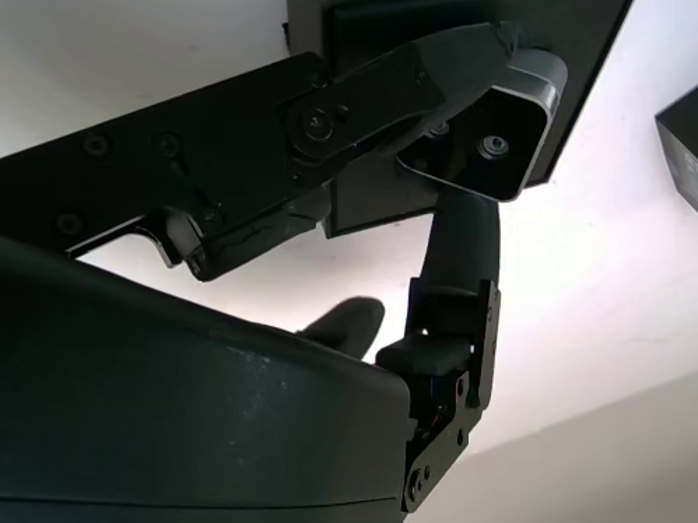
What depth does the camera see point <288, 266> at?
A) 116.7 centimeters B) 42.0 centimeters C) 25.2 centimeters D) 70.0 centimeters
C) 25.2 centimeters
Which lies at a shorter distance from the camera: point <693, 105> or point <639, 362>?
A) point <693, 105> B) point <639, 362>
A) point <693, 105>
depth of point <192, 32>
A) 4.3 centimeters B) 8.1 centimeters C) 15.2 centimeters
C) 15.2 centimeters
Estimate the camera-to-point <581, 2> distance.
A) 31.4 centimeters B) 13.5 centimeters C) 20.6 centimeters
B) 13.5 centimeters
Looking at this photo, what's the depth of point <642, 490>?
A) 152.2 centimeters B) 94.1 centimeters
B) 94.1 centimeters
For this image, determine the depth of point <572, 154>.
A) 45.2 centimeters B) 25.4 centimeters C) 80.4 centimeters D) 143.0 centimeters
B) 25.4 centimeters
